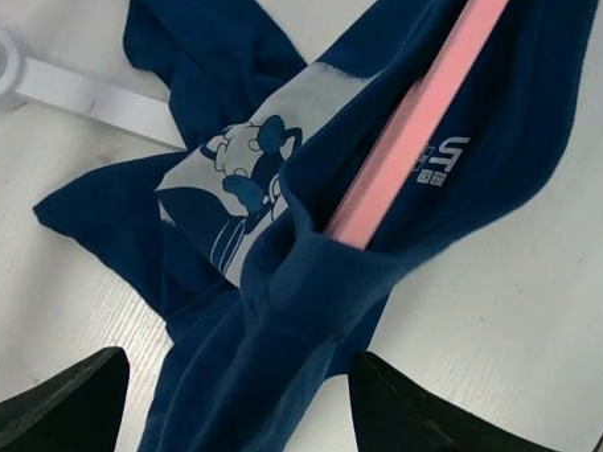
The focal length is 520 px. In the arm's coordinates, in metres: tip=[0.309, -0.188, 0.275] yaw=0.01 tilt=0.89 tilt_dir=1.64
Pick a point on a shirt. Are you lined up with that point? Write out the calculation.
Shirt: pixel (233, 414)
Where the gripper would land if lowered straight down: (235, 361)
Error right in the picture: about 0.000 m
Error up in the picture: about -0.016 m
Picture right, in the arm's axes = (cos(yaw), sin(yaw)) = (cos(0.01), sin(0.01)) = (1.000, 0.010)
Picture up, in the arm's axes = (-sin(yaw), cos(yaw)) = (-0.010, 1.000)
Move = error right * picture right + error up * picture up = 0.000 * (1.000, 0.010) + (-0.016) * (-0.010, 1.000) = (0.000, -0.016) m
New position = tip + move = (0.309, -0.188) + (0.000, -0.016) = (0.309, -0.204) m
Length of the move = sqrt(0.000^2 + (-0.016)^2) = 0.016 m
Lined up (within 0.02 m)? 0.016 < 0.02, so yes
